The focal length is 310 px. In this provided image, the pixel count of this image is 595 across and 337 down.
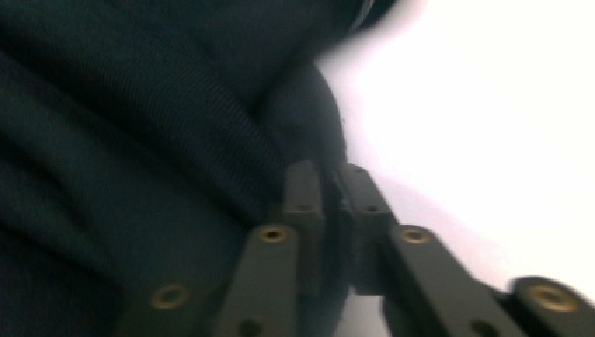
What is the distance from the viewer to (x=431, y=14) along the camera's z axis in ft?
0.65

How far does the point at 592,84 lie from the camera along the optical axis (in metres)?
0.18
